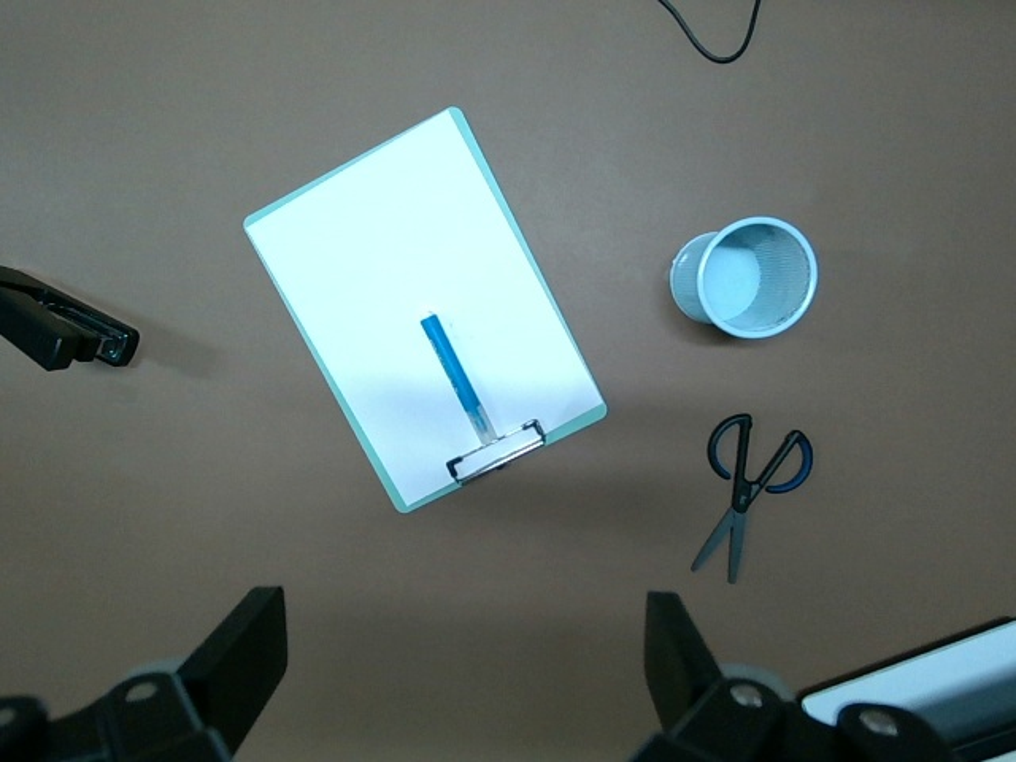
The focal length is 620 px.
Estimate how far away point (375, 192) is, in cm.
54.7
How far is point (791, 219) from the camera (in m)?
0.541
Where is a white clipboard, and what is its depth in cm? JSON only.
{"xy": [381, 254], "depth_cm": 55.4}
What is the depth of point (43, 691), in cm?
62.6
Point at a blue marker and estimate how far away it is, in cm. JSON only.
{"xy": [448, 370], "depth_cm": 55.5}
